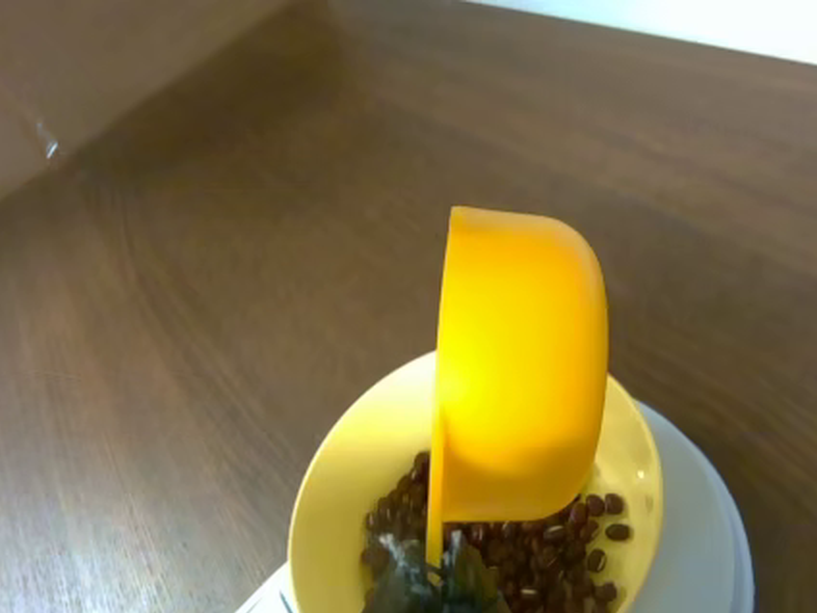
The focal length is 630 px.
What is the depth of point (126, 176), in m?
0.67
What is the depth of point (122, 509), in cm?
36.1
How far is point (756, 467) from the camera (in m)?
0.25
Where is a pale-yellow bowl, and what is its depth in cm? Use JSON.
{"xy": [380, 434], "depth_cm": 23.6}
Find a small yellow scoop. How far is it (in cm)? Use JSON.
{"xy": [521, 315], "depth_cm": 10.4}
